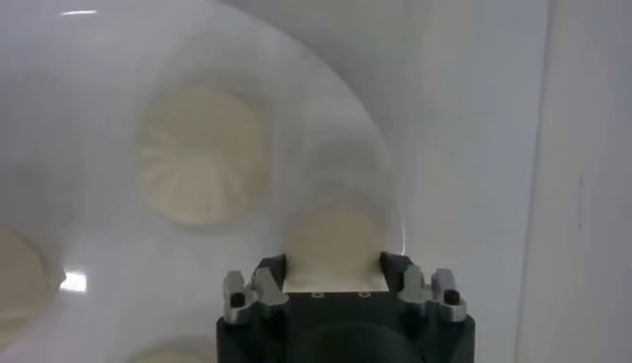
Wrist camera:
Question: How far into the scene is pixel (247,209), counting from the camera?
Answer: 8.5 in

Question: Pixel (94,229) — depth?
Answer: 7.3 in

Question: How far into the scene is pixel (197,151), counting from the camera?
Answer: 7.9 in

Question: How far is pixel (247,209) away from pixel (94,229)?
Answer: 3.4 in

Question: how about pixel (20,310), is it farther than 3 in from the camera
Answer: Yes

